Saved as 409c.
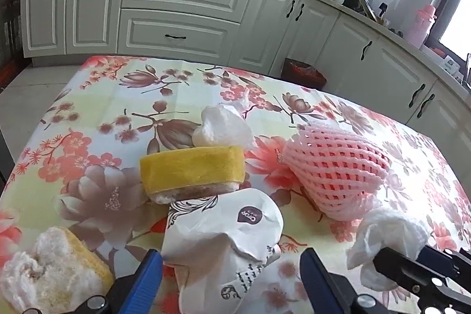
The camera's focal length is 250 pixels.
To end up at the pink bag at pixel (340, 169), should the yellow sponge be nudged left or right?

right

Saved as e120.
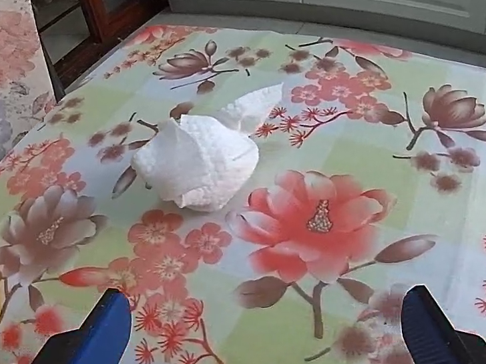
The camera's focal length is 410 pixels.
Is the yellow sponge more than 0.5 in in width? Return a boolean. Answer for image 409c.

true

